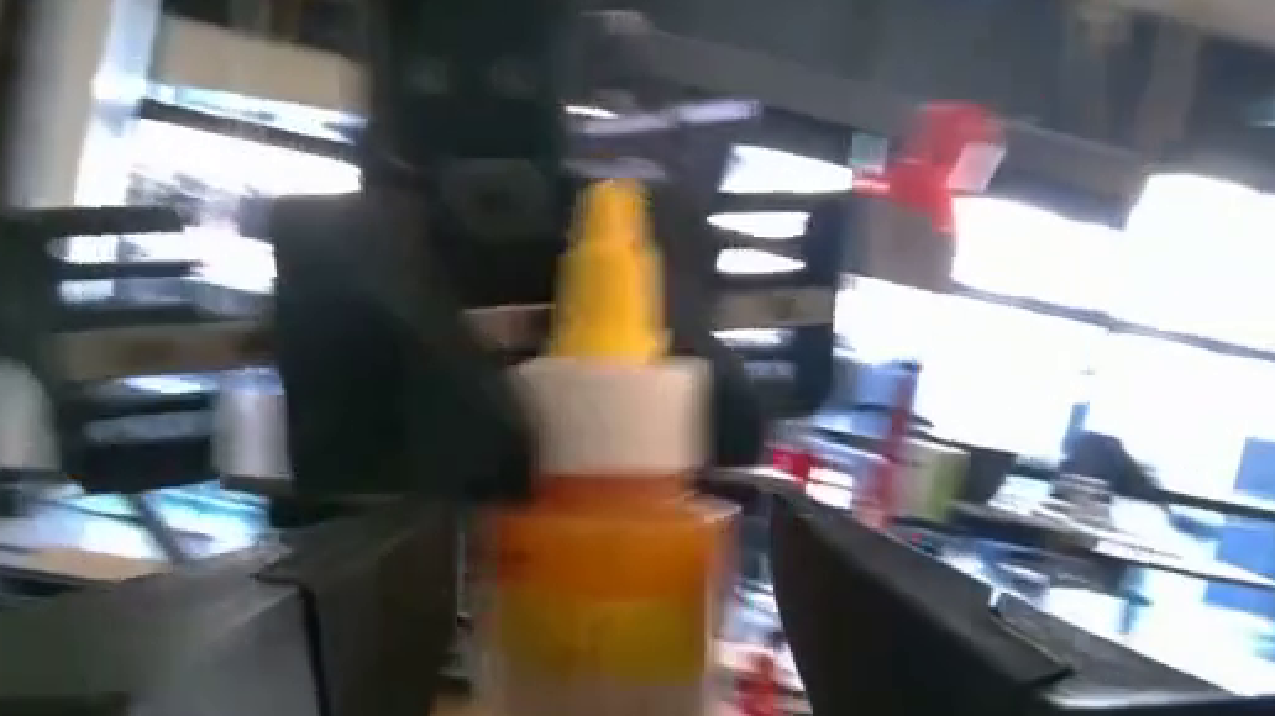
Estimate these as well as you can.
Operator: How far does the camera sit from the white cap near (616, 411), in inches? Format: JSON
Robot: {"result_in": 4.0}
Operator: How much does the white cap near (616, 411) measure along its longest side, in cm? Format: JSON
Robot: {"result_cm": 2.3}
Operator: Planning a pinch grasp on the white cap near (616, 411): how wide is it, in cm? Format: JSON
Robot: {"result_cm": 1.4}
